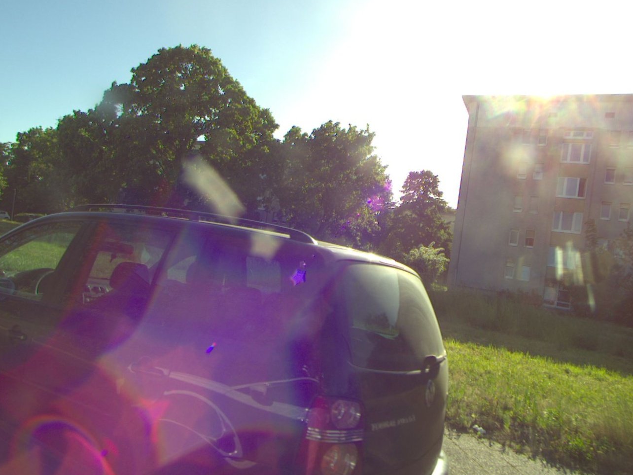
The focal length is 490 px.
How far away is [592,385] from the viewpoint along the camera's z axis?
23.1 feet

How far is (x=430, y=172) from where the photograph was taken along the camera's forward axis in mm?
53464

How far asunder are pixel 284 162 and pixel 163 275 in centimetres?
3990

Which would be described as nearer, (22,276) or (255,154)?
(22,276)

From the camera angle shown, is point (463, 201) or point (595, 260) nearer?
point (595, 260)

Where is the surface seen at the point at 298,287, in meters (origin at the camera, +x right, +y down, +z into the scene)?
(-0.07, 0.20, 1.99)

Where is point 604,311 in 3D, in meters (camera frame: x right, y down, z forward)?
(15.70, 3.91, 26.29)

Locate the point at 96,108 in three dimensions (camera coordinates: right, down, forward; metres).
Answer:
(-17.58, -9.90, 39.28)

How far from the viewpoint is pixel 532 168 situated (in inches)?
1551

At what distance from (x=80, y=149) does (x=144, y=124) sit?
233 inches

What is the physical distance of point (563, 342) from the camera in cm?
1052

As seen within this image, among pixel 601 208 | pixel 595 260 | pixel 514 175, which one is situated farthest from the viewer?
pixel 514 175

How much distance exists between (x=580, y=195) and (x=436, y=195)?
13970 mm

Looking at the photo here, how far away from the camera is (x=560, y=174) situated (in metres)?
38.5

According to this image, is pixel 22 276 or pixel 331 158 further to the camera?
pixel 331 158

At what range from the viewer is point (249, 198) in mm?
37651

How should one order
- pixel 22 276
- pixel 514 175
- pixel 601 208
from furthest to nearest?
pixel 514 175 → pixel 601 208 → pixel 22 276

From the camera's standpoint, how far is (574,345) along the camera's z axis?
36.9 ft

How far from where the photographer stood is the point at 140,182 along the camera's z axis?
35.2 m

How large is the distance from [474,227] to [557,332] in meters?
30.4

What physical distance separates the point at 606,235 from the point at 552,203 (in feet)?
14.6

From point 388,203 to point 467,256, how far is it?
19.5m

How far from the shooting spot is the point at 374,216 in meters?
58.5
